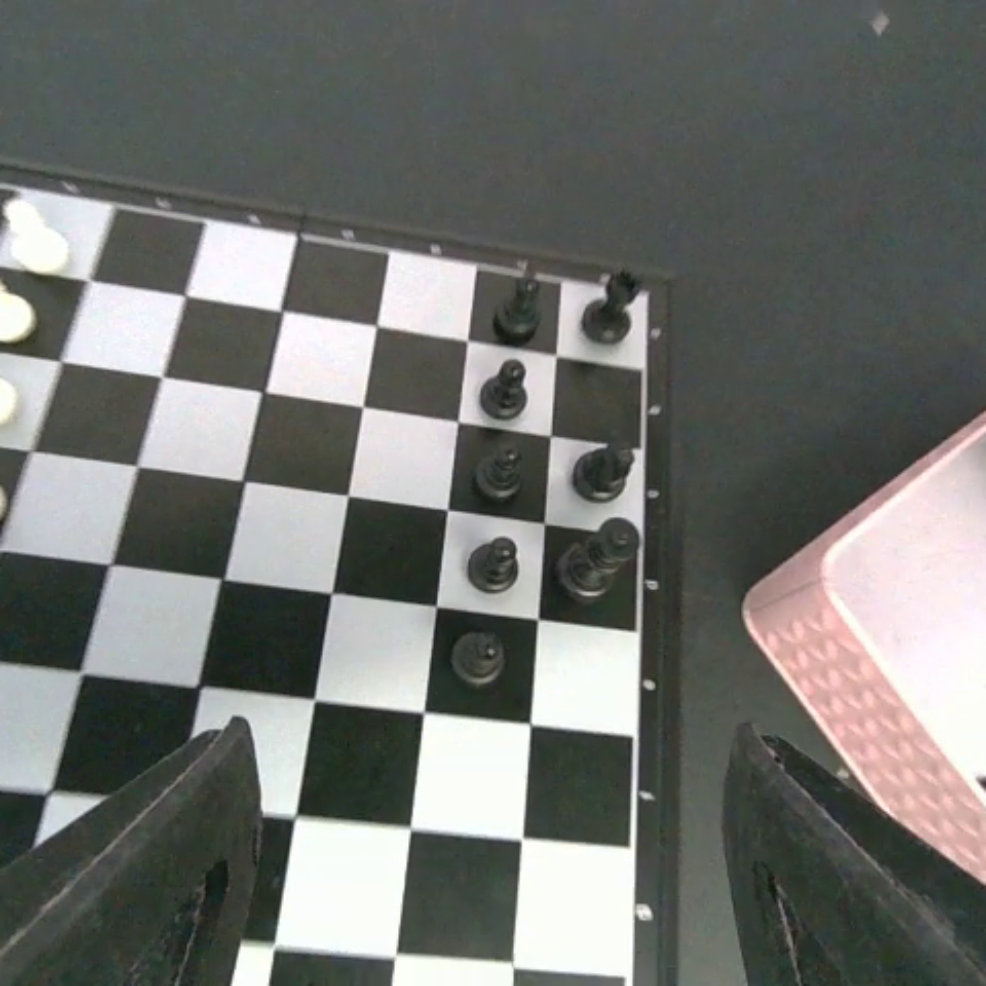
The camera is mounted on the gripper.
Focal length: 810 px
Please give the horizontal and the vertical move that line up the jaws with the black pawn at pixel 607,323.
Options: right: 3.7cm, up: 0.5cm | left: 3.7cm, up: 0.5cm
right: 3.7cm, up: 0.5cm
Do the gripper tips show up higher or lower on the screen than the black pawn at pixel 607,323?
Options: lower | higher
lower
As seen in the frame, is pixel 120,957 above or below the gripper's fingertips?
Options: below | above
below
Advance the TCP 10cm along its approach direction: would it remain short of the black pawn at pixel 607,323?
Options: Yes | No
Yes
